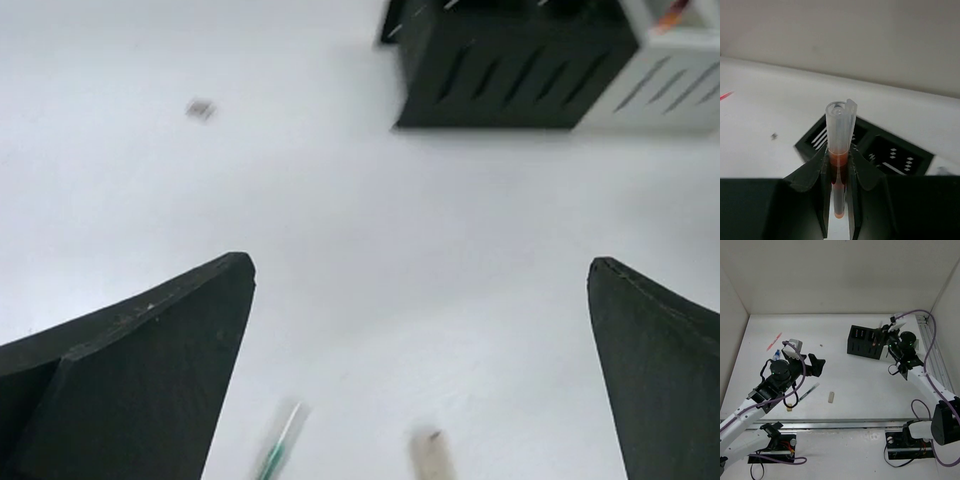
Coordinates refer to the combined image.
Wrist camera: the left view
the white container at pixel (671, 86) forward distance from tips along the gripper's pointing direction: 33.2 cm
the white container at pixel (671, 86) L/R of the fingertips: Right
